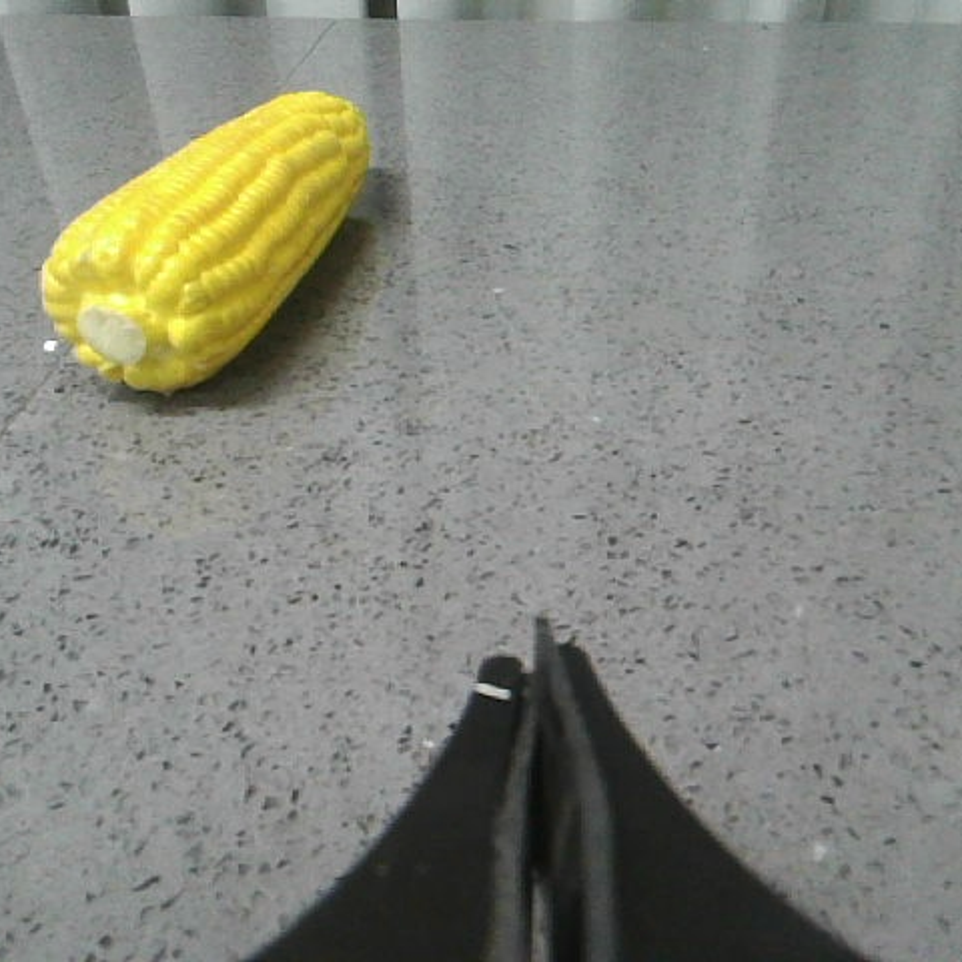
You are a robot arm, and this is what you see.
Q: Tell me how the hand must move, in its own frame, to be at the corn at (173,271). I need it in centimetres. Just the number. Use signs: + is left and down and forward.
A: 8.6, -3.0, 13.7
